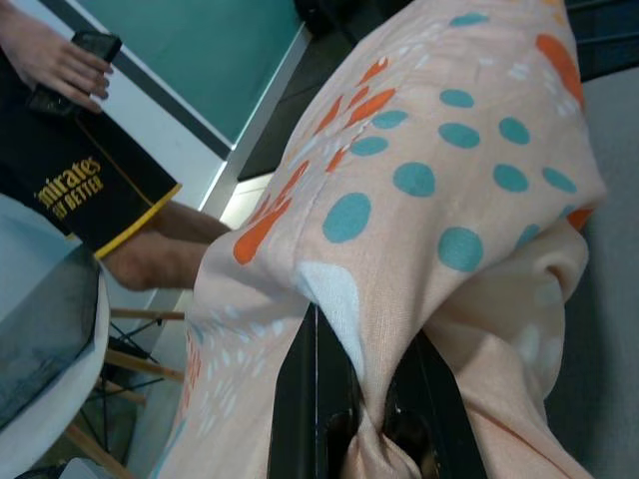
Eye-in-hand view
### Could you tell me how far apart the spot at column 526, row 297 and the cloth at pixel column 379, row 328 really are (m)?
0.063 m

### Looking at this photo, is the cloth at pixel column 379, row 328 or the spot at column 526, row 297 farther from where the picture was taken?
the spot at column 526, row 297

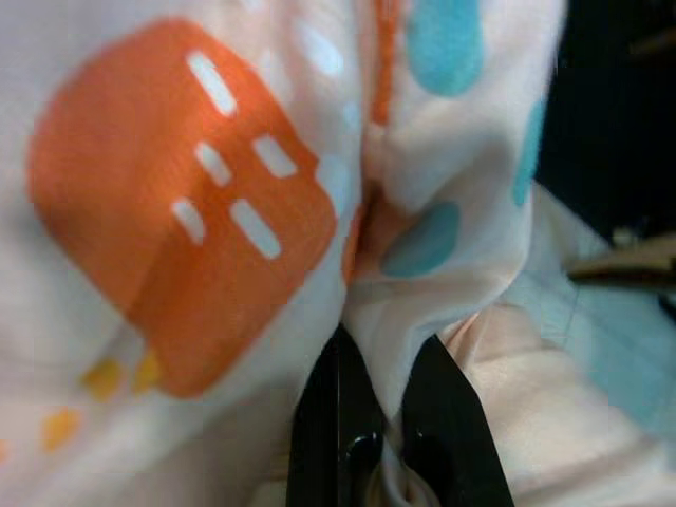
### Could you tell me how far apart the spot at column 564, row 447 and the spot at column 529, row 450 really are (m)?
0.013 m

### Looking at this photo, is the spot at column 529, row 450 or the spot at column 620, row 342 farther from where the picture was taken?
the spot at column 620, row 342

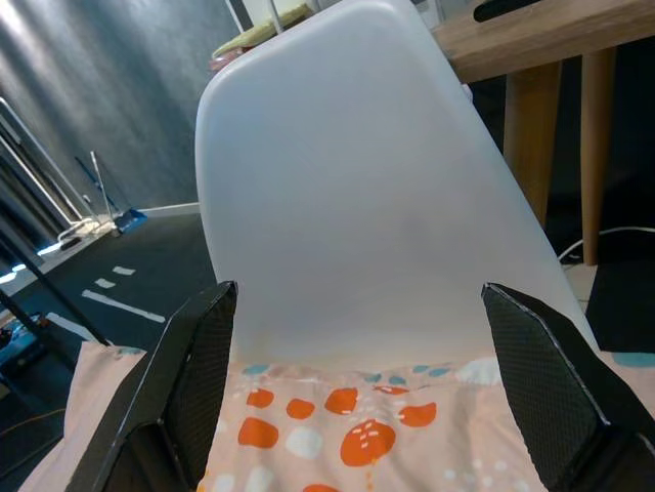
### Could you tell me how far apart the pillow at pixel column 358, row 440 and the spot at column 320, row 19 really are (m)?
0.361 m

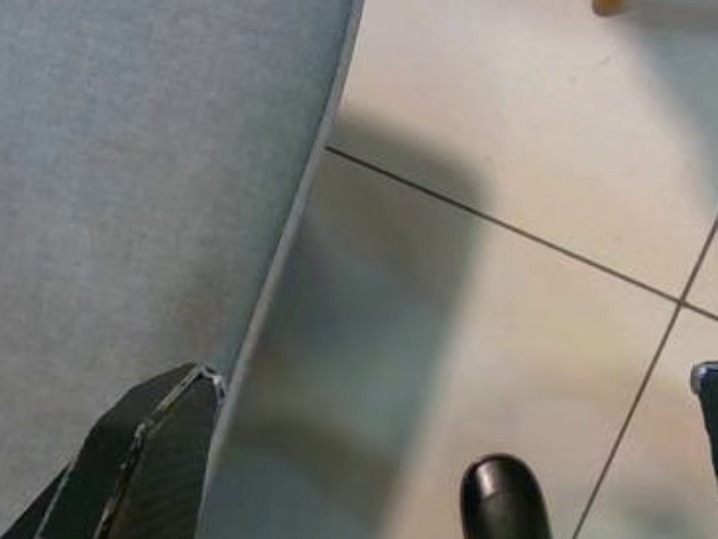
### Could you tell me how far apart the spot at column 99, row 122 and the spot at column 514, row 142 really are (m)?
0.461 m

